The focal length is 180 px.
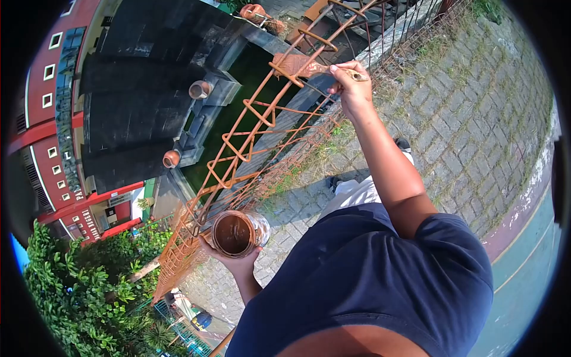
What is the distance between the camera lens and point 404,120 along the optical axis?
971mm

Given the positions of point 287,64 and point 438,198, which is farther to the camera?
point 438,198

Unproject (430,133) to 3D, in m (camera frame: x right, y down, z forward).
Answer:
(0.946, -0.320, 0.893)

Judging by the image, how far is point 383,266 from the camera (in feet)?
0.588

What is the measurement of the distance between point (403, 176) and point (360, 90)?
18.0cm

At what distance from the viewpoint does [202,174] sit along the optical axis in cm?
319.7

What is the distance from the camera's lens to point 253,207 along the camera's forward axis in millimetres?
1577

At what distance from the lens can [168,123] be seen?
6.983 feet

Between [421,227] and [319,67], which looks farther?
[319,67]

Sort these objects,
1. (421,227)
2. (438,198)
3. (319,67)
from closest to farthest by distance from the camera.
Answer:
(421,227), (319,67), (438,198)

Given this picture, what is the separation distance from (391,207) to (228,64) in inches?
103.16

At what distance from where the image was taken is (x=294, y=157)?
1.330 meters

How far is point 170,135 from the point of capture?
2.284 metres

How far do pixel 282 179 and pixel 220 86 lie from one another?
4.532 feet

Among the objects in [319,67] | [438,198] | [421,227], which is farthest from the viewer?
[438,198]

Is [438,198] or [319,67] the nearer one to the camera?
[319,67]

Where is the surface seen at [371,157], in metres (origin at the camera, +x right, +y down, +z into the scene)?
(0.168, -0.050, 0.335)

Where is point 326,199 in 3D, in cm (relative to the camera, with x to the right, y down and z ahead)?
(30.6, 13.2, 137.7)

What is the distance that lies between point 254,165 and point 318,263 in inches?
70.56

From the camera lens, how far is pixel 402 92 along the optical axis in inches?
36.29

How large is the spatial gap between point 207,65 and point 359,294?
100.80 inches

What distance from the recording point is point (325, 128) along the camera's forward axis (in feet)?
3.896

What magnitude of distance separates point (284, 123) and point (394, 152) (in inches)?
58.66
